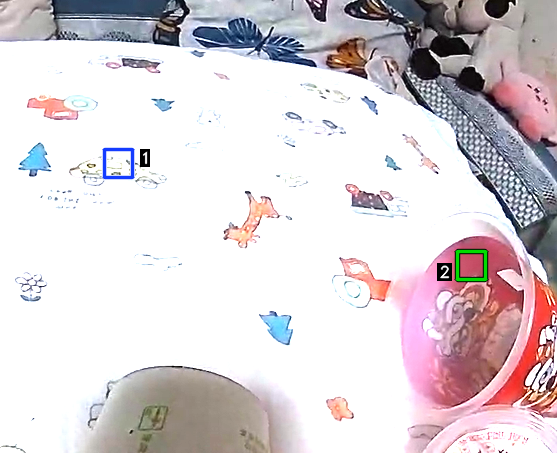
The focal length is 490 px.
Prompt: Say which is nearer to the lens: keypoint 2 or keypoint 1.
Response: keypoint 2

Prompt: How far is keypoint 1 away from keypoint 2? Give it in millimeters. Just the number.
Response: 190

